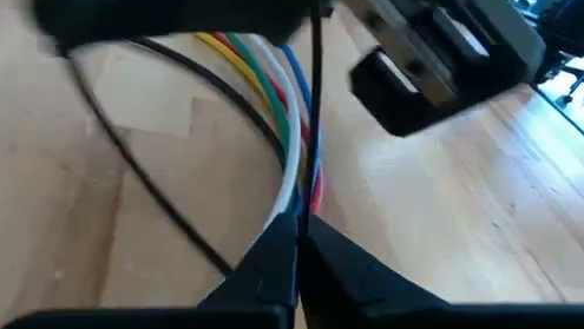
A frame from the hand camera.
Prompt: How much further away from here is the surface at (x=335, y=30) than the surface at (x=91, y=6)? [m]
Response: 0.252

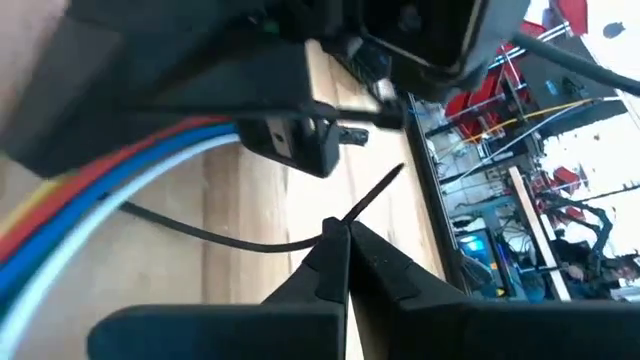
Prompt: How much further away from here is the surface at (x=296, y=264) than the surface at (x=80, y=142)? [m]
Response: 0.116

